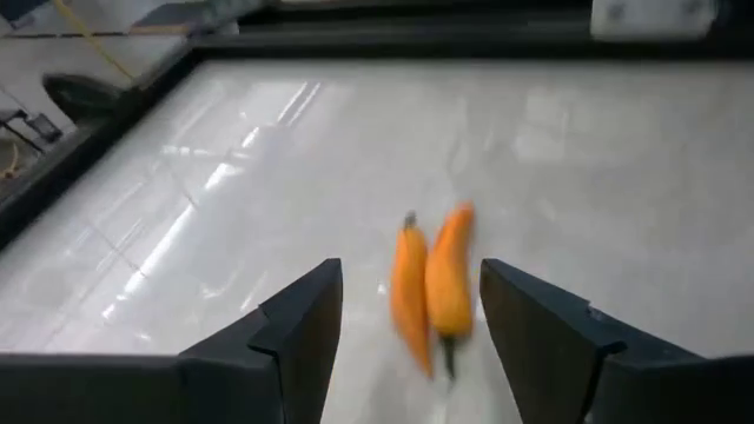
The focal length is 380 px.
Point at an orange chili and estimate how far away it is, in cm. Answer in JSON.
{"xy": [430, 289], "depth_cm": 12.9}
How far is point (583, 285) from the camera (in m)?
0.124
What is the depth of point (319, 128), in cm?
21.7
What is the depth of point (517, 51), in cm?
21.1
